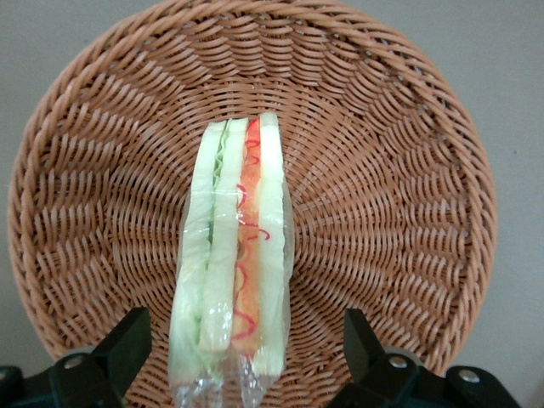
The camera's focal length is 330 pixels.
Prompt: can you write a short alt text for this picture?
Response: a plastic-wrapped sandwich lying in a brown wicker basket, seen from above between two black gripper fingers.

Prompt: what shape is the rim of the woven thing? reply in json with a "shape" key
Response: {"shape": "round"}

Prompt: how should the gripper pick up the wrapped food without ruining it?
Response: gently, with a light squeeze

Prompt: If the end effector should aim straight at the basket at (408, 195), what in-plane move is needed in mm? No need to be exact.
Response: 109 to the right / 49 up

